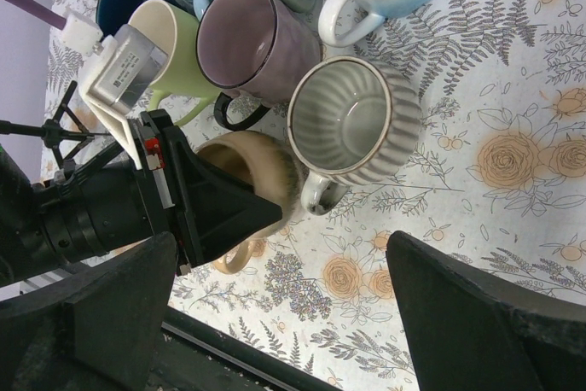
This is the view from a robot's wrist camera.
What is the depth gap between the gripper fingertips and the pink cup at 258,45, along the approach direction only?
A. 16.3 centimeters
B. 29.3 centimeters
B

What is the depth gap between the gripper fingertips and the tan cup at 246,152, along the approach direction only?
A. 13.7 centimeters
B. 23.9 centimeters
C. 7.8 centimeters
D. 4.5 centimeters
A

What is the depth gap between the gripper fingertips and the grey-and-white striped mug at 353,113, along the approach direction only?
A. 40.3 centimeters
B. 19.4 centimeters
B

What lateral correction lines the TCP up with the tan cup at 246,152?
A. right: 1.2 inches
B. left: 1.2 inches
B

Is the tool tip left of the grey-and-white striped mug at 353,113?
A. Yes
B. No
A

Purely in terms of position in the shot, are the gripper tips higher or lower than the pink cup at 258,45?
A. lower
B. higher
A

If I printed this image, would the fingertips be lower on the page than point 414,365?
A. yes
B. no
B

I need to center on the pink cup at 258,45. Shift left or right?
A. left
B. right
A

